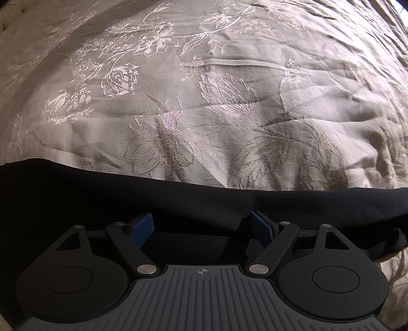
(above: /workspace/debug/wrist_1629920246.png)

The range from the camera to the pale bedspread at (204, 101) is 17 centimetres.
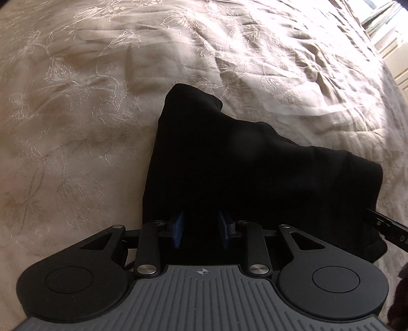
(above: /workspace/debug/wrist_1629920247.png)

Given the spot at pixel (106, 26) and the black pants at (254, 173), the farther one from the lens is the spot at pixel (106, 26).
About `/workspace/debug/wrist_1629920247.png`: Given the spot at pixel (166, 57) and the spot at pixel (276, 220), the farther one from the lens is the spot at pixel (166, 57).
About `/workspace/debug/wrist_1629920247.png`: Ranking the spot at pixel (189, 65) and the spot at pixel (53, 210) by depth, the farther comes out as the spot at pixel (189, 65).
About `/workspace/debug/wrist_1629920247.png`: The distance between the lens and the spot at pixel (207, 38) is 21 centimetres.
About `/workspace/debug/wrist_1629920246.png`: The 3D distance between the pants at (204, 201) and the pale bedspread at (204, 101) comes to 9 centimetres.
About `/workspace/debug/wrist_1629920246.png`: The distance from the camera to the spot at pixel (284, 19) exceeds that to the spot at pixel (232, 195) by 7 centimetres.
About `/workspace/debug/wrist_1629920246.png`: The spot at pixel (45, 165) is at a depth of 15 centimetres.
